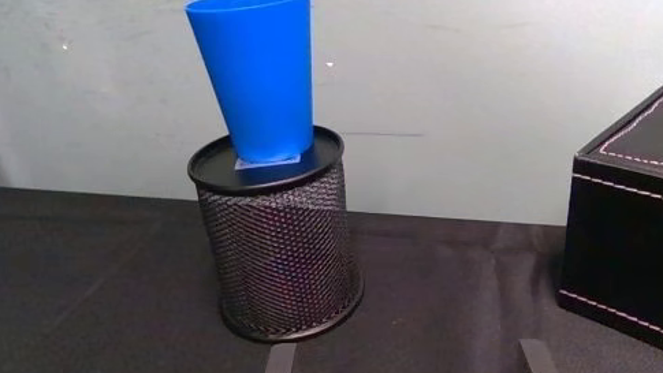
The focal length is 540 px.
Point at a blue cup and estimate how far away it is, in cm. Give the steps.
Pixel: (252, 34)
Opposite edges: (211, 76), (311, 74)
Span in pixels = √((311 - 211)² + (76 - 74)²) = 100 px
Physical span ≈ 5.0 cm
Depth = focal length · physical span / span in pixels = 540 · 5.0 / 100 = 27.0 cm
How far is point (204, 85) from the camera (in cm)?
72.0
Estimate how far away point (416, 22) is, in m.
0.595
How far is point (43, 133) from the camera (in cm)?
85.9
